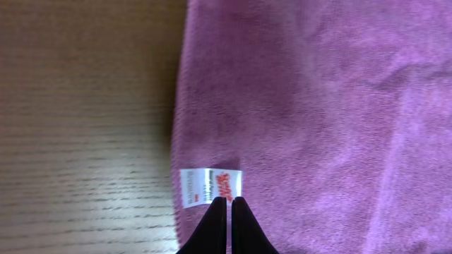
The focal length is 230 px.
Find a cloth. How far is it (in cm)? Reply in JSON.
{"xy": [314, 109], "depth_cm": 13.7}
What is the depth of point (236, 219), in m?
0.071
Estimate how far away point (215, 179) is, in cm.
12.8
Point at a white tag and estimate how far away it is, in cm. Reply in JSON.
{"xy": [207, 183], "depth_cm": 12.7}
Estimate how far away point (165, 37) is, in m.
0.122
